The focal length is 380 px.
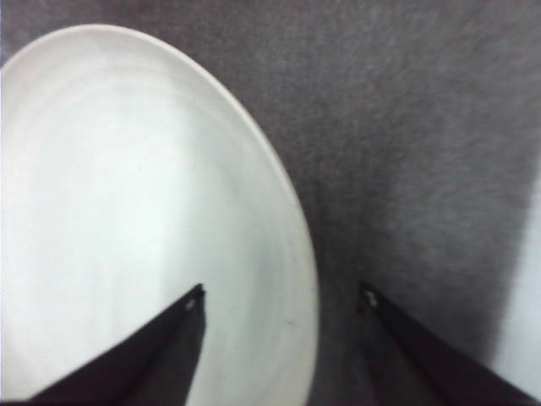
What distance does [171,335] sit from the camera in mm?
90

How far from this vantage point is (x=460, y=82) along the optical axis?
0.115 m

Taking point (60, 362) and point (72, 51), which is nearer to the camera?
point (72, 51)

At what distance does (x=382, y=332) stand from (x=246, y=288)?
7.3 centimetres

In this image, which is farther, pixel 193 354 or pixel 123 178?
pixel 123 178

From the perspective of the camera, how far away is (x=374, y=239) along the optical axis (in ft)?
0.433

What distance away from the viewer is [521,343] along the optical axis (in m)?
0.116

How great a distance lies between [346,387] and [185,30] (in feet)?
0.499

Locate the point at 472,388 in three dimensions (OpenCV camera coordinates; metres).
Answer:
(0.035, 0.034, 0.071)

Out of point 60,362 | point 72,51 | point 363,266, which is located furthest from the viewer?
point 60,362

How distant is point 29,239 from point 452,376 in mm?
215

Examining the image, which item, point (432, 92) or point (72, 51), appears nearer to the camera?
point (432, 92)

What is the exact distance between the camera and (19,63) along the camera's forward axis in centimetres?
17.0

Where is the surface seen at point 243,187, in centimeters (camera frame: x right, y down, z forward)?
(-1.5, -0.6, 15.0)

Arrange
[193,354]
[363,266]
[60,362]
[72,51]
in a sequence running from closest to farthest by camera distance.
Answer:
1. [193,354]
2. [363,266]
3. [72,51]
4. [60,362]

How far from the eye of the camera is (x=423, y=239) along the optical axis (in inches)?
4.93

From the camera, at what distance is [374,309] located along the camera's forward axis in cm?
10.4

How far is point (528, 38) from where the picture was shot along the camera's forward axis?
0.105m

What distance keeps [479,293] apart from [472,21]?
0.081 m

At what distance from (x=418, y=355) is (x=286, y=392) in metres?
0.081

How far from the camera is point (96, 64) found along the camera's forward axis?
165 mm

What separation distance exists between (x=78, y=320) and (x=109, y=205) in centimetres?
6.8

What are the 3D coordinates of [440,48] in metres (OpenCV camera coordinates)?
(0.048, -0.046, 0.116)
